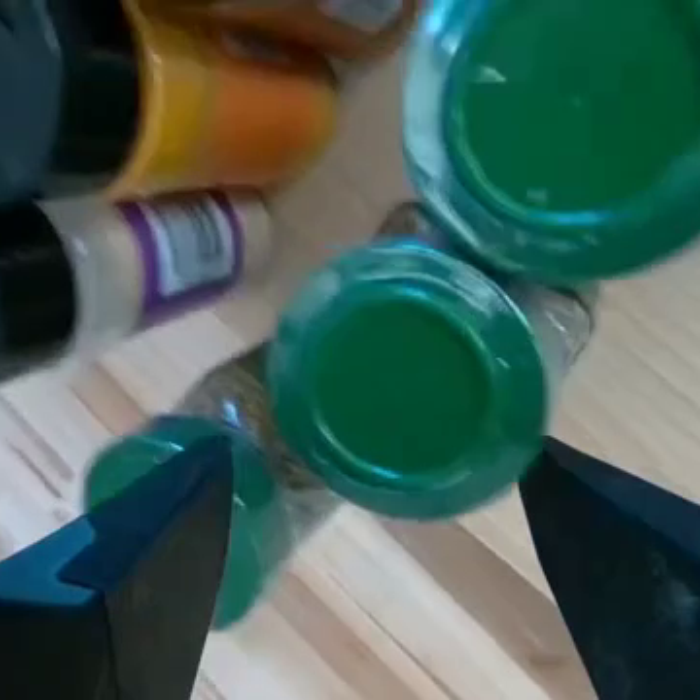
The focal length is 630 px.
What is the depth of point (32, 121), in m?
0.115
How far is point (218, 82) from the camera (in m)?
0.148
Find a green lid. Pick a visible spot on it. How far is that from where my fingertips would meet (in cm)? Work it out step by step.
Where the fingertips would meet: pixel (382, 458), depth ~ 10.9 cm
Green lid: pixel (411, 401), depth ~ 9.5 cm
Forward = object depth - fingertip depth = 9.5 - 10.9 = -1.4 cm
Right of the fingertips ~ 0.3 cm
Down from the fingertips ~ -1.1 cm
Distance = sqrt(forward**2 + right**2 + down**2) = sqrt((-1.4)**2 + 0.3**2 + (-1.1)**2) = 1.8 cm
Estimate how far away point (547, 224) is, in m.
0.080
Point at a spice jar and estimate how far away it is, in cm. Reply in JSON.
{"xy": [18, 284], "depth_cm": 13.2}
